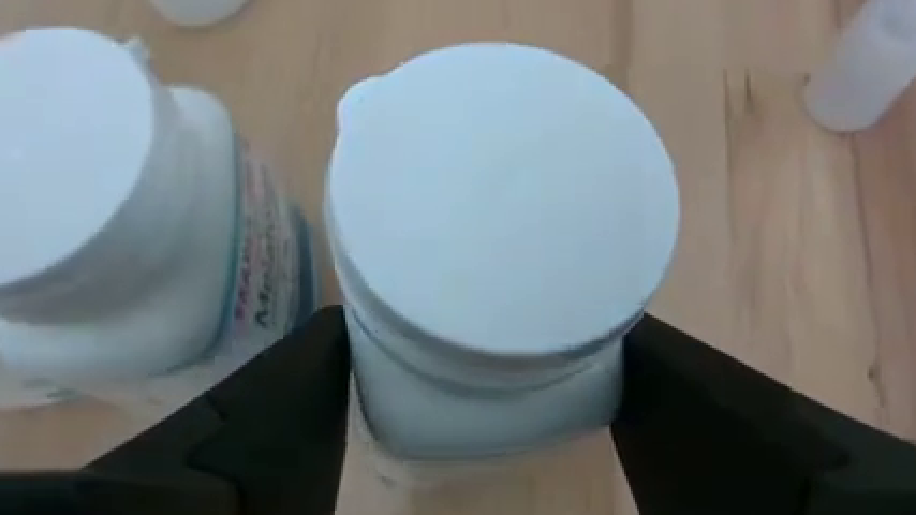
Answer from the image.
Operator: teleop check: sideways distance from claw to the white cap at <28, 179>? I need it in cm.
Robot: Left 5.9cm.
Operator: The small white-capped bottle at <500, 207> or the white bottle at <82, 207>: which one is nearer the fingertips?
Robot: The small white-capped bottle.
